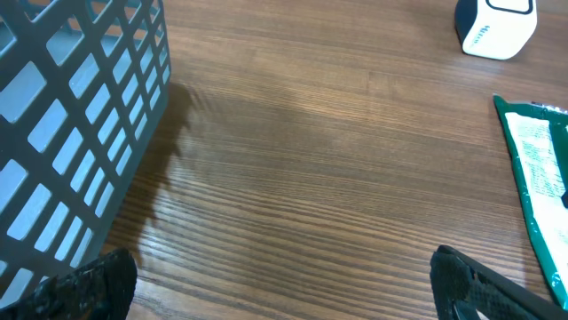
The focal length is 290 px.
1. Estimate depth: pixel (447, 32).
I'd estimate 486 millimeters.
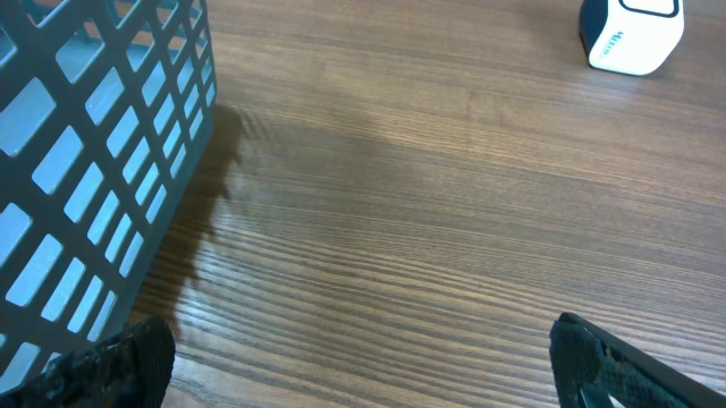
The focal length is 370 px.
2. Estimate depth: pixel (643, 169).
I'd estimate 371 millimeters.
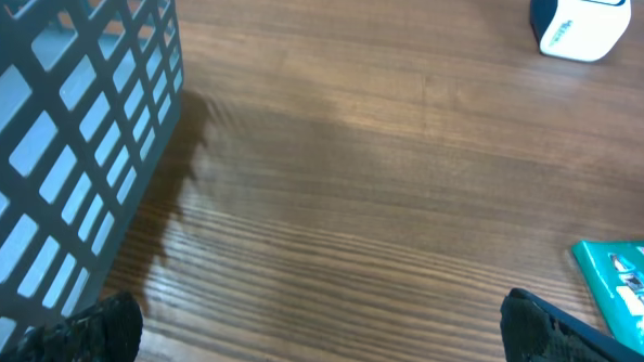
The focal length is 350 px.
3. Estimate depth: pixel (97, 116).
I'd estimate 197 millimeters.
